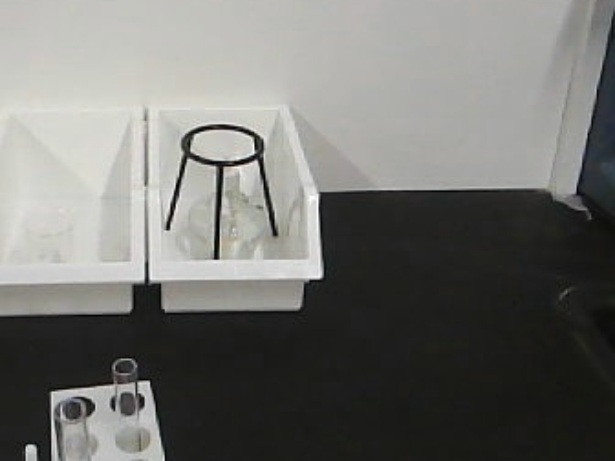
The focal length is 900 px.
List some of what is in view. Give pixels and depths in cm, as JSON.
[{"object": "glass conical flask", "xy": [242, 235], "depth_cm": 91.6}, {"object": "black wire tripod stand", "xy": [257, 156], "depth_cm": 98.7}, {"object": "small glass beaker", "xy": [50, 229], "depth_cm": 94.6}]
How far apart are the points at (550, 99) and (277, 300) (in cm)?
41.4
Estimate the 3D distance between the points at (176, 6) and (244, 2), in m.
0.071
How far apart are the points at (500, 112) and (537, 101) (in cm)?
4.1
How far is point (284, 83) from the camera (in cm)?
97.3
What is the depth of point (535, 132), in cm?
101.9
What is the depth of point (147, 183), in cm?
83.6
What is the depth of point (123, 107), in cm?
97.6
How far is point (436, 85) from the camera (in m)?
0.981
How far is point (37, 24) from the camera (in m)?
0.939
